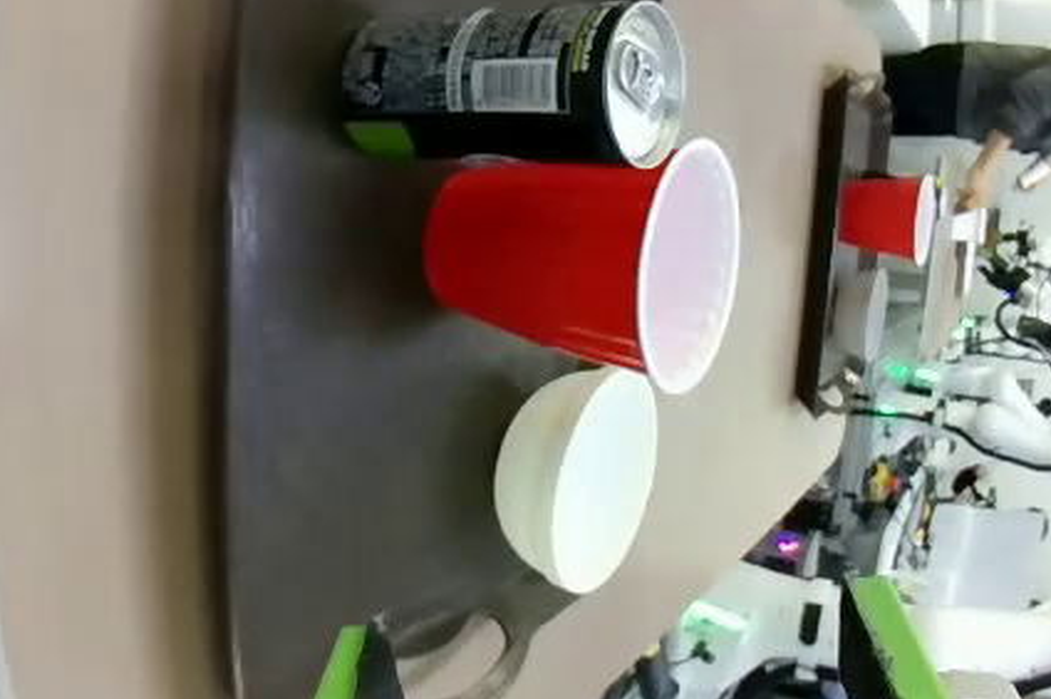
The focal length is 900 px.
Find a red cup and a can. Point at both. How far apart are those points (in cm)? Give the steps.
Red cup: at (611, 266), depth ≈ 30.3 cm
Can: at (576, 83), depth ≈ 25.1 cm
Offset across the image ≈ 5.2 cm
Depth offset = 30.3 - 25.1 = 5.2 cm
Total distance = √(offset across the image² + depth offset²) = √(5.2² + 5.2²) = 7.4 cm
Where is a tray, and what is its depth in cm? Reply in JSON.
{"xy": [373, 402], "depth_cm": 34.5}
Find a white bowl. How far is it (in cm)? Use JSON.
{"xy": [576, 459], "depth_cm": 39.9}
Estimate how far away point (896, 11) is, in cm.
136.4
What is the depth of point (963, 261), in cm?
276.9
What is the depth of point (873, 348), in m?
1.036
